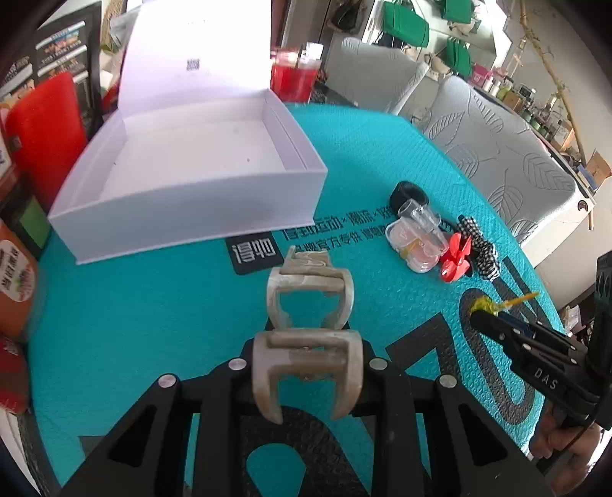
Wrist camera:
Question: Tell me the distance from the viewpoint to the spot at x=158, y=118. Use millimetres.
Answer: 236 millimetres.

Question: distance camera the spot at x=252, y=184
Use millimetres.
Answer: 147 millimetres.

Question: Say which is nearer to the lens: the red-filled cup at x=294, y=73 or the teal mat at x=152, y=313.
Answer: The teal mat.

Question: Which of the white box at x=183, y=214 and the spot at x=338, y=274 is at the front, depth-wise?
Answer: The spot at x=338, y=274.

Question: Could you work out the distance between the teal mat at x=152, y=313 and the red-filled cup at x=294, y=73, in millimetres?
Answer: 416 millimetres.

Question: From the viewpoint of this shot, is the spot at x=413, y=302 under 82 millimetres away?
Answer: No.

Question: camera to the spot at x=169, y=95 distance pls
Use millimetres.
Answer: 217 millimetres.

